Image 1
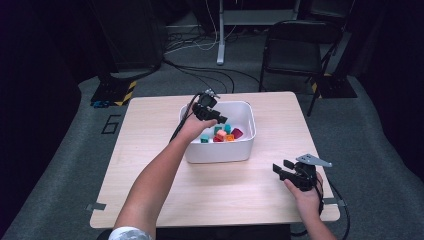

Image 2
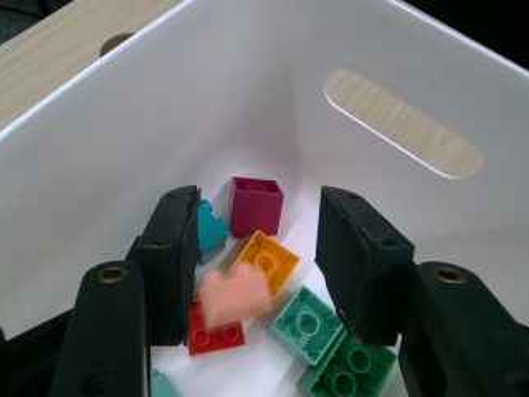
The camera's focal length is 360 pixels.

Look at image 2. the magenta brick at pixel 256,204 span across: 3.2 cm
